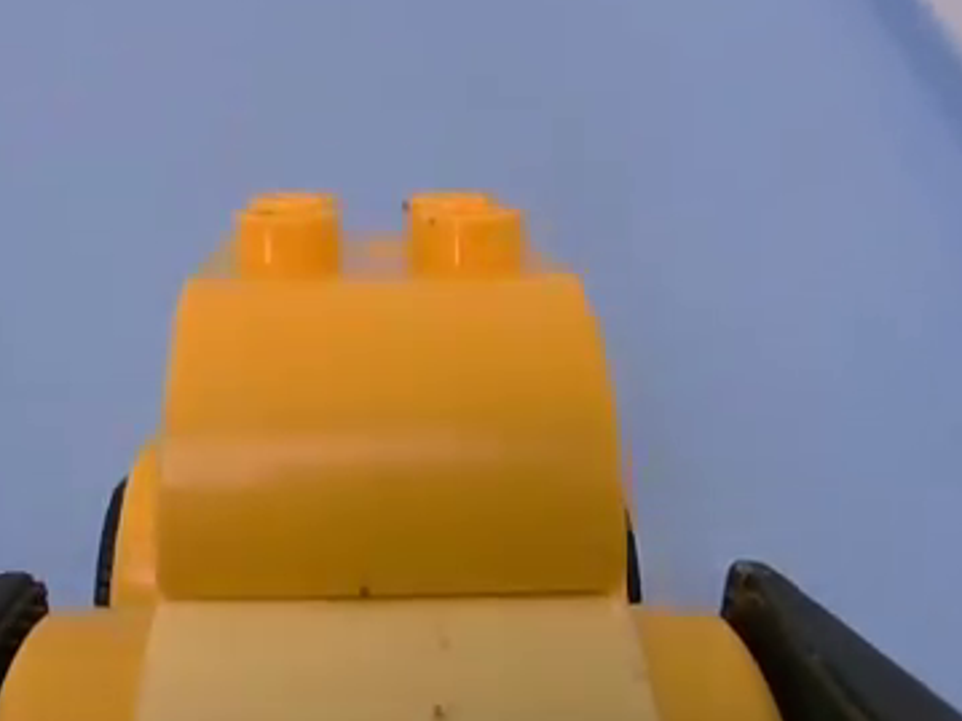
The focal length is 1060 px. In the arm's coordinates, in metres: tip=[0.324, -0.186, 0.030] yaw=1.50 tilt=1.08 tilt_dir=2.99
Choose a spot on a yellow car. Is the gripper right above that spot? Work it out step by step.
Yellow car: at (392, 435)
Spot straight below the gripper: (380, 628)
Error right in the picture ≈ -0.002 m
Error up in the picture ≈ 0.007 m
Picture right, in the arm's axes = (cos(yaw), sin(yaw)) = (cos(1.50), sin(1.50)) = (0.071, 0.997)
Picture up, in the arm's axes = (-sin(yaw), cos(yaw)) = (-0.997, 0.071)
Move = error right * picture right + error up * picture up = -0.002 * (0.071, 0.997) + 0.007 * (-0.997, 0.071) = (-0.007, -0.001) m
New position = tip + move = (0.324, -0.186) + (-0.007, -0.001) = (0.317, -0.187) m
Distance to move = sqrt((-0.007)^2 + (-0.001)^2) = 0.007 m
Lined up (within 0.02 m)? 0.007 < 0.02, so yes
